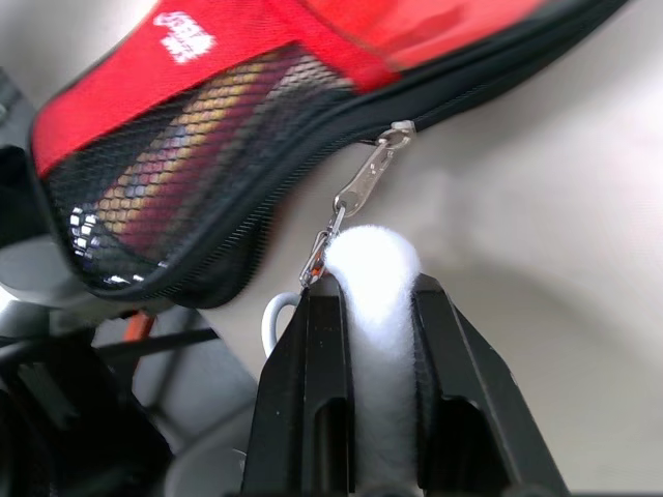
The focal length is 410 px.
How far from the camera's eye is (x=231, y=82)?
0.142 meters

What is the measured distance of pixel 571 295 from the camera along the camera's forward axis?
129mm

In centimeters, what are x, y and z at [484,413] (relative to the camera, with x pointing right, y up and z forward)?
(2.3, -2.4, 5.8)

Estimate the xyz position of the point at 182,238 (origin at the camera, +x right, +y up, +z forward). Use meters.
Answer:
(-0.051, 0.003, 0.145)

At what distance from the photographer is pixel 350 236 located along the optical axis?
0.090 metres

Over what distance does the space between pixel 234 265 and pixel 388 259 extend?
0.285 ft

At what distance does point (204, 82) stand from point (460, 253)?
4.29 inches

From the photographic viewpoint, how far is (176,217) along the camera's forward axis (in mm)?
147

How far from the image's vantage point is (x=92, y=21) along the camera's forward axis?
22.4 cm

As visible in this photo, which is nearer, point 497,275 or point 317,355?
point 317,355

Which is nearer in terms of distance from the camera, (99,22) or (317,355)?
(317,355)

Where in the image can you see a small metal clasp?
(362,192)

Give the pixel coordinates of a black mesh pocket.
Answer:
(197, 154)

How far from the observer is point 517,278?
0.134 metres

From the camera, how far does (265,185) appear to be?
0.138 metres

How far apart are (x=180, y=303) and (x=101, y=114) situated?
0.272 ft

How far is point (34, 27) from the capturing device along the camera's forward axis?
23.6cm

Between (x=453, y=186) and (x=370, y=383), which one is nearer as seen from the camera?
(x=370, y=383)

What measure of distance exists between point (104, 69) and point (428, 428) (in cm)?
18.5
